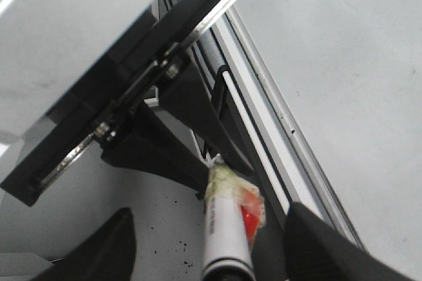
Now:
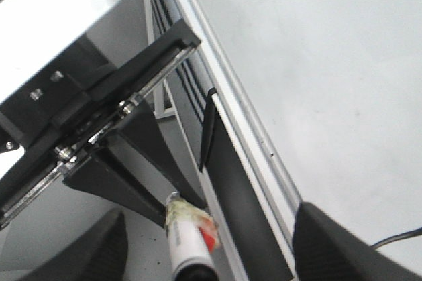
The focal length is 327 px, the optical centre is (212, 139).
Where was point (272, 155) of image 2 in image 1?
[292, 131]
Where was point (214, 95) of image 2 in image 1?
[224, 73]
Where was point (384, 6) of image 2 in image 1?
out of view
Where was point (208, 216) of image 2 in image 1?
moved
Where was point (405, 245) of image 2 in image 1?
out of view
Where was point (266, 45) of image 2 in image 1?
[295, 6]
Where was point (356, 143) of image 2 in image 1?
[407, 107]
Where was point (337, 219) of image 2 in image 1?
[371, 199]
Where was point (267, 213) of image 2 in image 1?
[280, 197]
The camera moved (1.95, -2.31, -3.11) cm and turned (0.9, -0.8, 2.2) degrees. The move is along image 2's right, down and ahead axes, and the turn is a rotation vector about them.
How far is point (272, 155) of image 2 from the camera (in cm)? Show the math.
Match in image 1: (292, 131)
Lens distortion: small
Corrected for the turn = (292, 131) rotated by (-0.9, 0.8, -2.2) degrees = (297, 133)
Disparity in x = 297 - 272 = 25 px
Pixels from centre = 297 - 212 = 85 px
Depth = (focal length × move right - pixels from centre × move ahead) / disparity = (327 × 1.95 - 85 × (-3.11)) / 25 = (637.65 - (-264.35)) / 25 = 902 / 25 = 36.1 cm
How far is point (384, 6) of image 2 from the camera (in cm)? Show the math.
Match in image 1: out of view, so can't triangulate
Depth ≈ 18.5 cm
